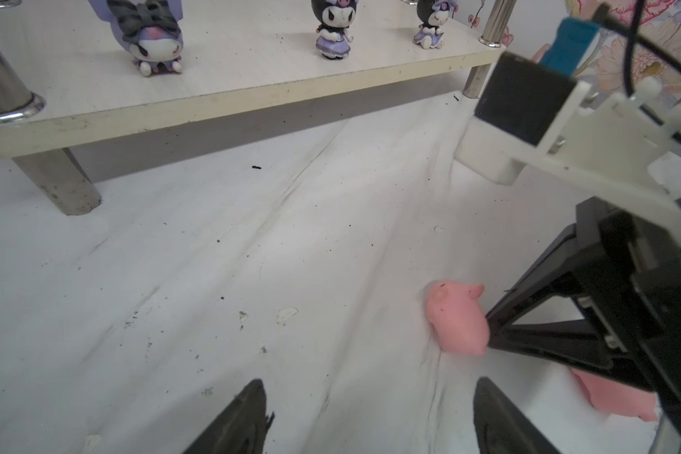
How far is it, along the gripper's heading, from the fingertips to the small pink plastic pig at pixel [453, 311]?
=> About 6.6 cm.
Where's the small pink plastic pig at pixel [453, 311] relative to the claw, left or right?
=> Right, judging by the image.
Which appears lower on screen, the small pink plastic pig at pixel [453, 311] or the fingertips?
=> In the image, the fingertips appear lower than the small pink plastic pig at pixel [453, 311].
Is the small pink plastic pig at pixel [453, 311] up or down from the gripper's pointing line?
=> Move the gripper down.
